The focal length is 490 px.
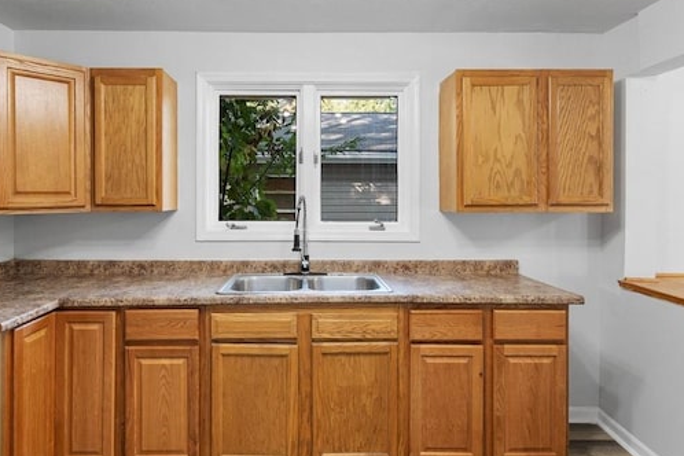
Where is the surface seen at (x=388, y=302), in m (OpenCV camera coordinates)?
(0.21, 0.34, 2.25)

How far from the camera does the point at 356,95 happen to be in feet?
9.58

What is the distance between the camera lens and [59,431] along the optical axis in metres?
2.13

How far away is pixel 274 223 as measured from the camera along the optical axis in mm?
2889

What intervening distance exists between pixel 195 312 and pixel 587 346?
231cm

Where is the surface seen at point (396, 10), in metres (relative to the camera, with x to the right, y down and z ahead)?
(0.28, -1.13, 2.50)

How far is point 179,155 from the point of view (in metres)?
2.78

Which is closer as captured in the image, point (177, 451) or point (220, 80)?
point (177, 451)

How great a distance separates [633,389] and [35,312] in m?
2.95

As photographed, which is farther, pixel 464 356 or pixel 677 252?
pixel 677 252

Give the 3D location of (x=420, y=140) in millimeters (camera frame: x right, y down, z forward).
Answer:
(460, -517, 2878)

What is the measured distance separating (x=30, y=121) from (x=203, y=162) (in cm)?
91

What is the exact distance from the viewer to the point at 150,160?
2444 mm

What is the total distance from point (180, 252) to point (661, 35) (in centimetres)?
279

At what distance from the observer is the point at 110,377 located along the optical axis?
214cm

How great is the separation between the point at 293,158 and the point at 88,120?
45.0 inches

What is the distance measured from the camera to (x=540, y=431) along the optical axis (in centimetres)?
232

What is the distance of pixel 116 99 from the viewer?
95.2 inches

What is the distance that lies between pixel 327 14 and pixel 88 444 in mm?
2387

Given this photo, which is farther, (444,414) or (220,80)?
(220,80)

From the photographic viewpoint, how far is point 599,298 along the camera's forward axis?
3.01 m
